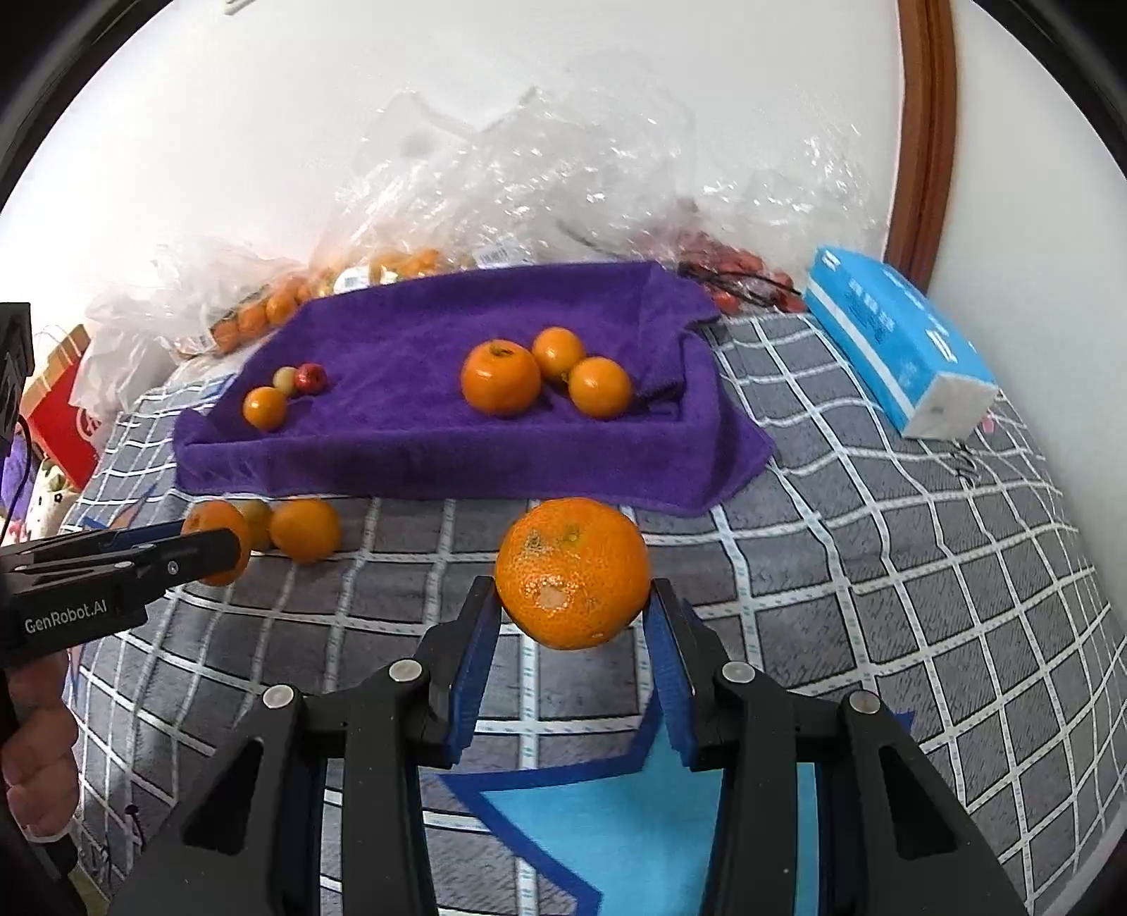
At a constant speed, which of the large orange located at 573,561 or the little red fruit located at 310,380 would the camera reach later if heading straight for it? Answer: The little red fruit.
If the photo is flipped horizontally, on which side of the little red fruit located at 310,380 would the large orange located at 573,561 appear: right or left? Answer: Left.
Is the x-value of the little red fruit located at 310,380 larger than that of the large orange located at 573,561 in the image? Answer: No.
Scanning the photo bottom row first and moving up, which gets encountered later, the little red fruit located at 310,380 or the large orange located at 573,561? Answer: The little red fruit.
